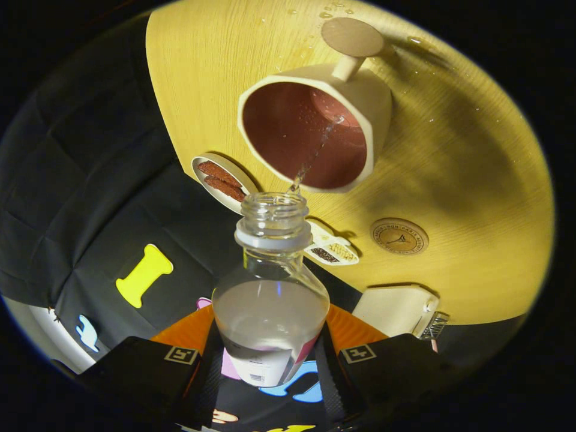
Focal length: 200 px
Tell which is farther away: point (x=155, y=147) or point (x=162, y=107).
Point (x=155, y=147).
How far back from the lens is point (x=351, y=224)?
32.0 cm.
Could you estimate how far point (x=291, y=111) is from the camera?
13.1 cm.
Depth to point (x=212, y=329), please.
8.8 cm.
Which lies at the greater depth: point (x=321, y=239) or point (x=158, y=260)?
Point (x=158, y=260).
